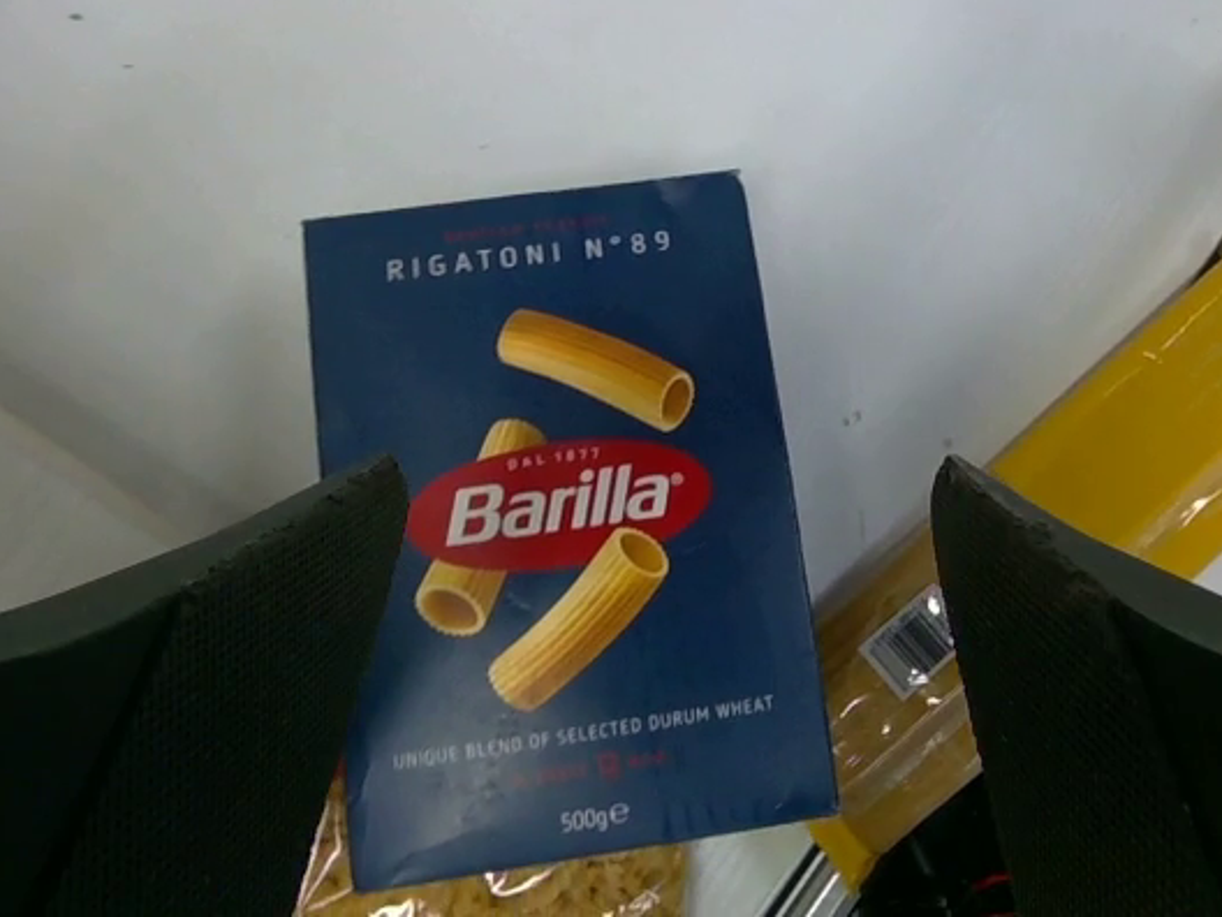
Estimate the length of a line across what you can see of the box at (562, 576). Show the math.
True span ≈ 19.1 cm
Edge pixels: (515, 198), (597, 850)
Apparent span = sqrt((597 - 515)^2 + (850 - 198)^2) = 657 px
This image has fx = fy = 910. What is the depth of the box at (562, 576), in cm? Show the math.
Distance from the camera = focal length * true span / apparent span = 910 * 19.1 / 657 = 26.5 cm
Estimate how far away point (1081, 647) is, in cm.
8.8
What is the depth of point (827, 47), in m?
0.363
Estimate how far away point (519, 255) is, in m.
0.279
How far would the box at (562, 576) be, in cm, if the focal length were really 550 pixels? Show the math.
Distance from the camera = focal length * true span / apparent span = 550 * 19.1 / 657 = 16.0 cm
